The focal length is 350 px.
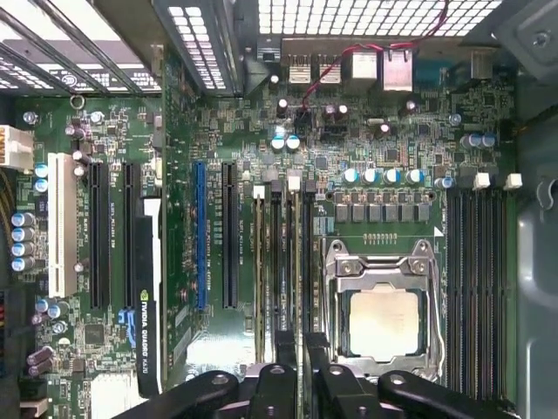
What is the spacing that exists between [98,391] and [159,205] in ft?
0.445

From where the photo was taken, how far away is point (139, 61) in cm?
16.9

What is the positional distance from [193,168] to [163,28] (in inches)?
3.03

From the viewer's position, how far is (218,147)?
21.9 cm

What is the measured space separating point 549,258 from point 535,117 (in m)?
0.085

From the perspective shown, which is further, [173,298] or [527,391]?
[527,391]

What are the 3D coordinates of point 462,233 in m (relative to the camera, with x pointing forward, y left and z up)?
(0.223, -0.120, -0.012)

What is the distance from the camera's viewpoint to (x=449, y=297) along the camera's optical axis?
22.1cm

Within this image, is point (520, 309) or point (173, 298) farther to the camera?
point (520, 309)

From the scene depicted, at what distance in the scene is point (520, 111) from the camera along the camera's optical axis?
219mm

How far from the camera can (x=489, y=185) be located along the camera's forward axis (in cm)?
20.9

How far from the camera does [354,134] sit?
0.221 meters

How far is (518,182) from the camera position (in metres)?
0.205

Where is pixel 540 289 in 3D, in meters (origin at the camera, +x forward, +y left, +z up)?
(0.211, -0.162, -0.046)

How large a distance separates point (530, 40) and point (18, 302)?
0.306 m

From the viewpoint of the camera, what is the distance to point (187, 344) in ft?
0.600

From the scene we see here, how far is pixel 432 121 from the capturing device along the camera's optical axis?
0.730 feet

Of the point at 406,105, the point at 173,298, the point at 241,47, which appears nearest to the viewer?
the point at 173,298

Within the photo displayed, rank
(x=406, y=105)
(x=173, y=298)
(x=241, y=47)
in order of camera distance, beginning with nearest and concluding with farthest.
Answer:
(x=173, y=298) < (x=241, y=47) < (x=406, y=105)

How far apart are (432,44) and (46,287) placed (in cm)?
27.0

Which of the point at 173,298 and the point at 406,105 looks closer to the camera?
the point at 173,298

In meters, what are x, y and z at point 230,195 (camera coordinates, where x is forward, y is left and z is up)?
(0.215, 0.029, 0.012)

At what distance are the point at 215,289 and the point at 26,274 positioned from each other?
0.117m
